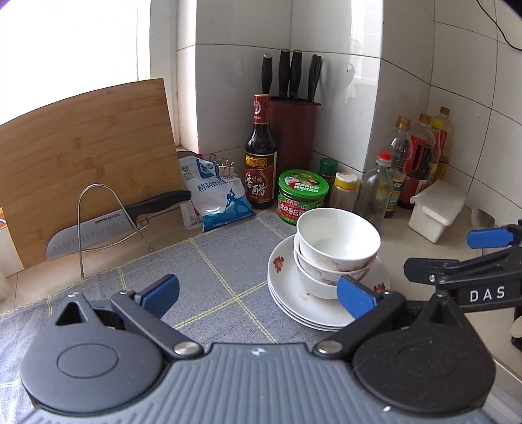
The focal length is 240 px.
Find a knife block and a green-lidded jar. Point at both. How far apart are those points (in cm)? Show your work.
Knife block: at (292, 118), depth ~ 47.6 cm
Green-lidded jar: at (303, 190), depth ~ 45.9 cm
Offset across the image ~ 15.7 cm
Depth offset = 47.6 - 45.9 = 1.7 cm
Straight-line distance = sqrt(offset across the image**2 + depth offset**2) = sqrt(15.7**2 + 1.7**2) = 15.8 cm
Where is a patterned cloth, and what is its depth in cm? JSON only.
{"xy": [225, 302], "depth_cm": 33.4}
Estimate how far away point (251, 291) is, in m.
0.352
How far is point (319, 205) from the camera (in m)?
0.473
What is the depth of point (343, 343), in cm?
6.1
